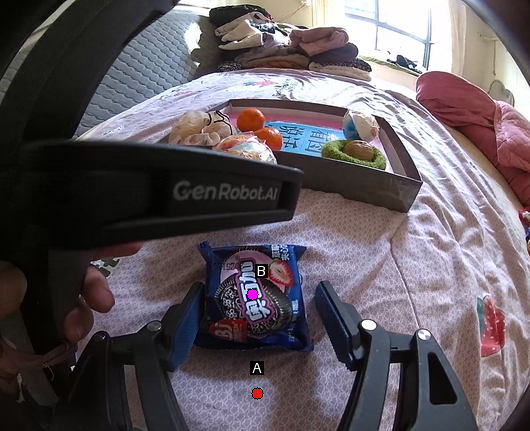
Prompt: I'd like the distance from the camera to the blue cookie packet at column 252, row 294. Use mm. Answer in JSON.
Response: {"result_mm": 100}

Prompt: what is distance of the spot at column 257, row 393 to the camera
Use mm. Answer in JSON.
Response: {"result_mm": 82}

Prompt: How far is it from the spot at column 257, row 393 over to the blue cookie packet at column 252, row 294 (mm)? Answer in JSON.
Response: {"result_mm": 56}

